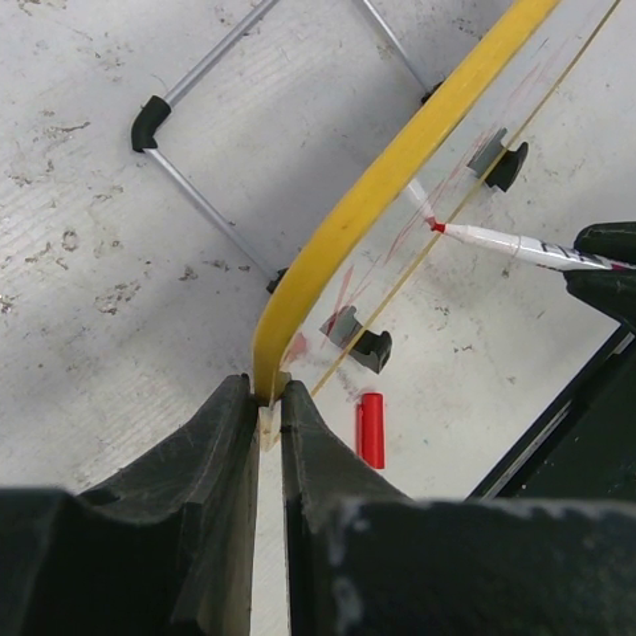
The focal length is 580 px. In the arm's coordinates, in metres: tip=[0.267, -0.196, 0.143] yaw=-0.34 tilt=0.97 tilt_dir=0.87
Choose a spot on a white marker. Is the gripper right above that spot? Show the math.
White marker: at (537, 252)
Where the gripper would land: (151, 359)
Error right in the picture ~ 0.123 m
Error up in the picture ~ 0.046 m
Picture right, in the arm's axes = (cos(yaw), sin(yaw)) = (cos(-0.34), sin(-0.34)) = (0.943, -0.333)
Picture up, in the arm's axes = (-sin(yaw), cos(yaw)) = (0.333, 0.943)
Move = error right * picture right + error up * picture up = 0.123 * (0.943, -0.333) + 0.046 * (0.333, 0.943) = (0.131, 0.002) m
Target = tip + move = (0.267, -0.196) + (0.131, 0.002) = (0.398, -0.194) m
Length of the move = sqrt(0.131**2 + 0.002**2) = 0.131 m
Lined up (within 0.02 m)? 0.131 >= 0.02, so no
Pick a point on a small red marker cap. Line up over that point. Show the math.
Small red marker cap: at (370, 410)
Where the gripper would land: (151, 359)
Error right in the picture ~ 0.119 m
Error up in the picture ~ -0.030 m
Picture right, in the arm's axes = (cos(yaw), sin(yaw)) = (cos(-0.34), sin(-0.34)) = (0.943, -0.333)
Picture up, in the arm's axes = (-sin(yaw), cos(yaw)) = (0.333, 0.943)
Move = error right * picture right + error up * picture up = 0.119 * (0.943, -0.333) + (-0.030) * (0.333, 0.943) = (0.102, -0.068) m
Target = tip + move = (0.267, -0.196) + (0.102, -0.068) = (0.369, -0.264) m
Length of the move = sqrt(0.102**2 + (-0.068)**2) = 0.123 m
Lined up to begin with (within 0.02 m)? 0.123 >= 0.02, so no
